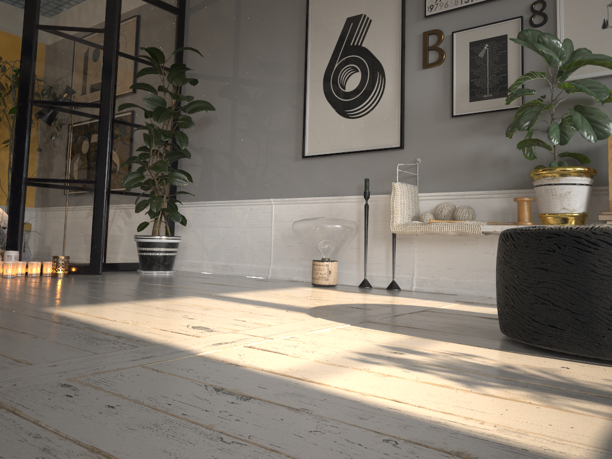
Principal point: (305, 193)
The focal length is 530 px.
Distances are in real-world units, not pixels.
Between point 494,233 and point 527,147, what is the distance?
519 millimetres

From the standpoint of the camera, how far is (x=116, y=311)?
198 cm

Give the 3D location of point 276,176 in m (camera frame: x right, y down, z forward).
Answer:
(-0.23, -0.13, 4.04)

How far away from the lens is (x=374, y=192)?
349 cm

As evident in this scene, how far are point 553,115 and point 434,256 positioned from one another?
1055 mm

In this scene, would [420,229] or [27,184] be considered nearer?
[420,229]

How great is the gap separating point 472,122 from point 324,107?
1091 mm

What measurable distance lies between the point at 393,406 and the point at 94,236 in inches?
127

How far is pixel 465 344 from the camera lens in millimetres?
1520

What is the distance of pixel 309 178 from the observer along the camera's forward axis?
384cm

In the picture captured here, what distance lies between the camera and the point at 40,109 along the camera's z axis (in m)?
3.75

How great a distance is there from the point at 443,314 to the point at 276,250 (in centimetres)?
195

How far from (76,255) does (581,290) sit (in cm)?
330

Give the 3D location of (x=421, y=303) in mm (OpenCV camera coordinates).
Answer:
(554, 527, 2533)

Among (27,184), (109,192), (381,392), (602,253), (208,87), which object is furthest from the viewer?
(208,87)

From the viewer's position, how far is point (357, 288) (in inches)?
128

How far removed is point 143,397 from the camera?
3.08 feet

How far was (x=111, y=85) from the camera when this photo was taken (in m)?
3.81

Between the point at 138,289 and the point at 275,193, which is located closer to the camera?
the point at 138,289

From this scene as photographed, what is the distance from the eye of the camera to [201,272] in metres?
4.42

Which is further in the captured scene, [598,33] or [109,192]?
[109,192]

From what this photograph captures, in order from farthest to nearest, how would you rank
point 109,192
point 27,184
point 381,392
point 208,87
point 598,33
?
point 208,87 → point 109,192 → point 27,184 → point 598,33 → point 381,392

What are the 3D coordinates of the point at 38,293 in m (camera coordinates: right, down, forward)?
(-1.29, 0.48, 2.55)
